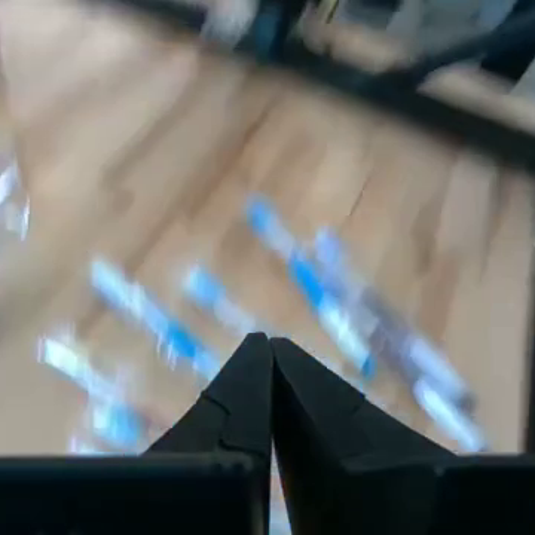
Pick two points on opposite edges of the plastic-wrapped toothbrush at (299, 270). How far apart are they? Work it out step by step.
Real size ≈ 19.3 cm
Edges: (248, 200), (375, 372)
Size in pixels = √((375 - 248)² + (372 - 200)²) = 214 px
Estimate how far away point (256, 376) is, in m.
0.084
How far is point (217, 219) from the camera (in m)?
0.438
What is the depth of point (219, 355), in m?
0.355
